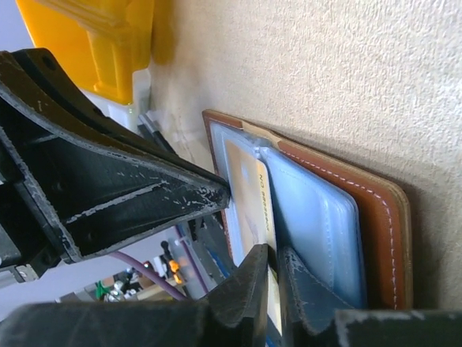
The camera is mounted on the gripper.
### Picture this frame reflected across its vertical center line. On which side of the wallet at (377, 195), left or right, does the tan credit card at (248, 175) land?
Right

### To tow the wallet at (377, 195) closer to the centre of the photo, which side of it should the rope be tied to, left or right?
Left

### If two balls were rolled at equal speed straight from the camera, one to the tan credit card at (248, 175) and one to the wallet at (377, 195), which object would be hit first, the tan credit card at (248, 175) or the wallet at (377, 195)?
The wallet

